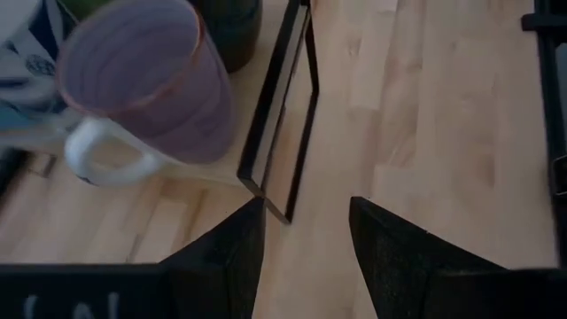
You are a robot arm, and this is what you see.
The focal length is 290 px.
Input: Please estimate how far the white-and-blue patterned mug @ (38, 120) lies ahead of the gripper tips along its pointing axis. Report lengths in inches.
Output: 4.5
Input: Up or down in my own frame, to aim at the lilac ribbed mug @ (143, 78)?
Output: up
Input: Lateral offset direction of the white-and-blue patterned mug @ (38, 120) relative to the TCP: left or right?
Output: left
Input: In the gripper's camera frame: up or down to point at the white-and-blue patterned mug @ (38, 120)?
Output: up
Input: How far left or right should I steer the arm to line up with the lilac ribbed mug @ (143, 78), in inches?
Output: 4.1 left
Input: I need the approach-axis distance from the fingertips to the lilac ribbed mug @ (143, 78). Report lengths in inches.
Output: 3.8
